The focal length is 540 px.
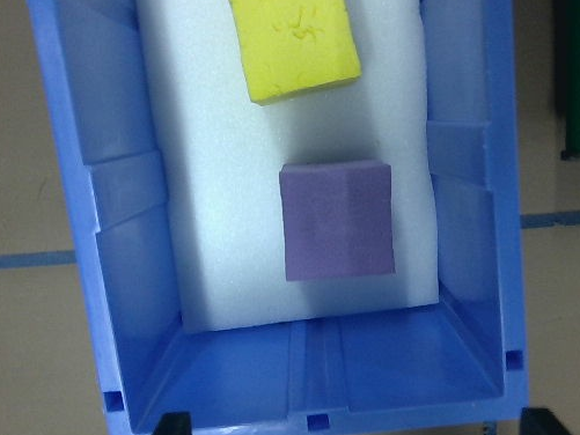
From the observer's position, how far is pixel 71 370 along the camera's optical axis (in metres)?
0.328

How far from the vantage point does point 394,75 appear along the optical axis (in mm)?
285

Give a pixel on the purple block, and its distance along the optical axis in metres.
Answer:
(338, 236), 0.265 metres

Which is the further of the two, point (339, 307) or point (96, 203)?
point (339, 307)

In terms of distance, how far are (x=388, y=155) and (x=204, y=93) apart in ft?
0.345

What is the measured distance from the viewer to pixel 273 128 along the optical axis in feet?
0.956

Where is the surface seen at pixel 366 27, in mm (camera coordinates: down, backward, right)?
(-99, -280, 40)

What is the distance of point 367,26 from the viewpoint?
0.917ft

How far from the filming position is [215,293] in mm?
315

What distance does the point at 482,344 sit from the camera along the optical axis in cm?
25.9

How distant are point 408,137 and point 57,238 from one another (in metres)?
0.209

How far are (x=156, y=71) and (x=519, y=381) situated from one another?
23.7 cm

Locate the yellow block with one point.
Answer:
[292,28]

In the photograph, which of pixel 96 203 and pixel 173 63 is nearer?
pixel 96 203

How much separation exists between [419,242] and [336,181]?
77 mm

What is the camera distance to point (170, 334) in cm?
30.2

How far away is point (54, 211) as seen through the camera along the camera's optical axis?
313 mm

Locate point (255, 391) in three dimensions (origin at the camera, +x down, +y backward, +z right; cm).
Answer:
(8.7, -26.6, -1.7)
